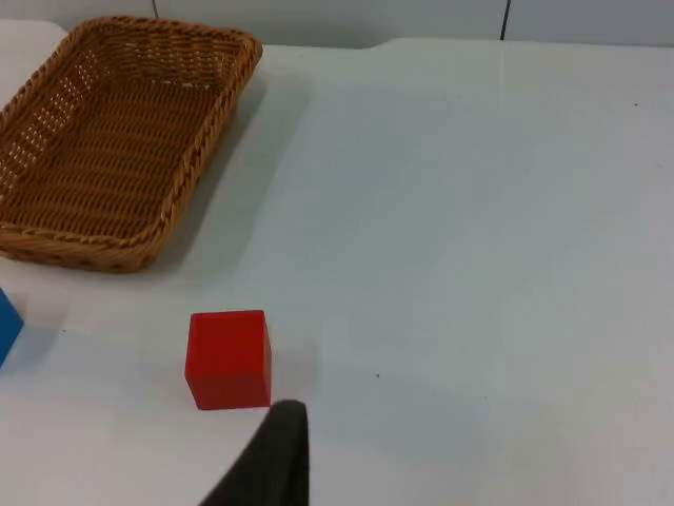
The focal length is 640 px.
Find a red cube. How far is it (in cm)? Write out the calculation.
Location: (228, 364)
Edges: (225, 312), (230, 408)
Apparent span = sqrt((230 - 225)^2 + (408 - 312)^2) = 96 px
Actual span: about 6.5 cm
Depth = focal length * actual span / apparent span = 640 * 6.5 / 96 = 43.3 cm
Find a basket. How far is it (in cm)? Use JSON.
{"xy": [111, 132], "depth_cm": 60.8}
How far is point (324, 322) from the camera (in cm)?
48.1
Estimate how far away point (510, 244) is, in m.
0.527
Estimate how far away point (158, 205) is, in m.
0.547
